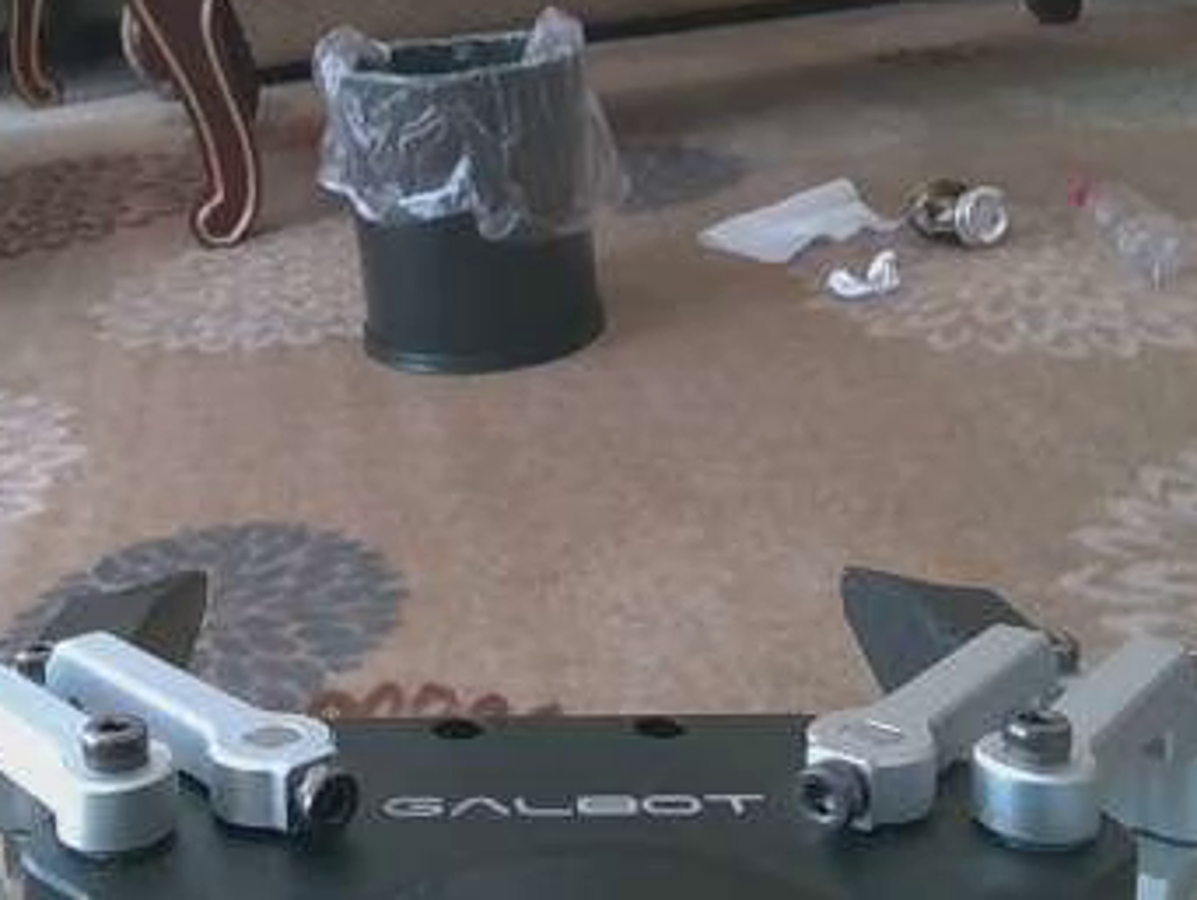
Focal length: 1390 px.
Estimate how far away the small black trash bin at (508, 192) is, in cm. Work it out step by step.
True span ≈ 24.1 cm
Opposite edges: (353, 206), (622, 183)
Span in pixels = sqrt((622 - 353)^2 + (206 - 183)^2) = 270 px
Depth = focal length * true span / span in pixels = 1390 * 24.1 / 270 = 124.1 cm
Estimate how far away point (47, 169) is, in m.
2.284
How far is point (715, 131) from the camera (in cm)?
200.8
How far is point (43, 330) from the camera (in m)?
1.464
